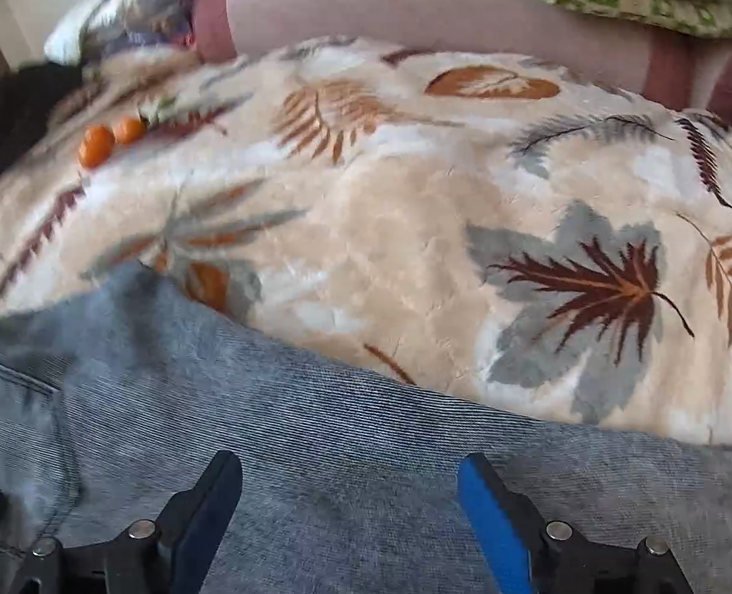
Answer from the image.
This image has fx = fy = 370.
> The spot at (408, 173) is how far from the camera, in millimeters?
around 215 mm
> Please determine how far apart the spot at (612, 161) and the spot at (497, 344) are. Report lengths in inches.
around 8.7 in
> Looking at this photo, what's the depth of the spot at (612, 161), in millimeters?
around 247 mm
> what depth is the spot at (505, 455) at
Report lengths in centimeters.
around 12.4 cm
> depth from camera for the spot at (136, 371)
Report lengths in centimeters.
around 14.9 cm
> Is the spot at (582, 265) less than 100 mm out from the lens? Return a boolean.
false
